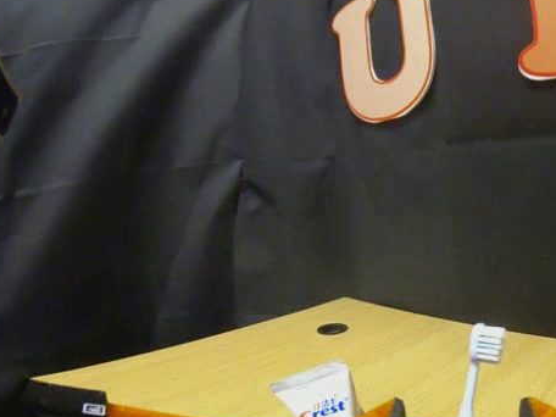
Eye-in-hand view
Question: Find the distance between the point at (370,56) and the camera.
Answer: 65.3 cm

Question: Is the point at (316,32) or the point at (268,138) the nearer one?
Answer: the point at (316,32)

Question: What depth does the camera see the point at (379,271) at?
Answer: 69.9 cm

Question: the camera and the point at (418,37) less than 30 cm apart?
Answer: nope

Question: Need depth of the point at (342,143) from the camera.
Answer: 75.0 cm

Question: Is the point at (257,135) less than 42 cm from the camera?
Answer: nope

